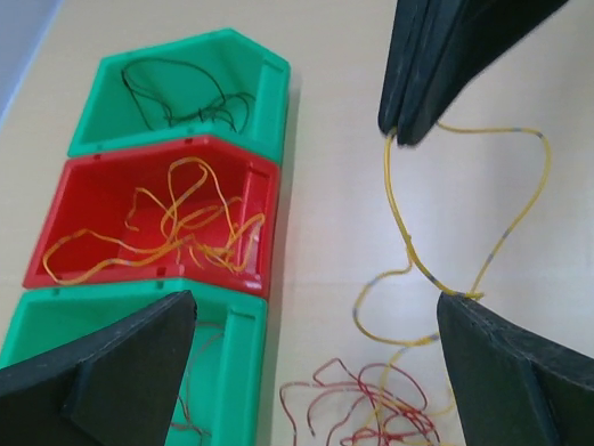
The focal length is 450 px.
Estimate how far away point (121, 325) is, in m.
0.110
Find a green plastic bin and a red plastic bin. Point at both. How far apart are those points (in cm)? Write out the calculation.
Green plastic bin: pixel (153, 95), depth ≈ 46.0 cm
Red plastic bin: pixel (95, 199), depth ≈ 39.6 cm
Gap across the image ≈ 11.8 cm
Depth gap = 46.0 − 39.6 = 6.4 cm
Total distance = √(gap across the image² + depth gap²) = √(11.8² + 6.4²) = 13.4 cm
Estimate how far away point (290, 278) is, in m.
0.366
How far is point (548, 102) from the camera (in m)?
0.371
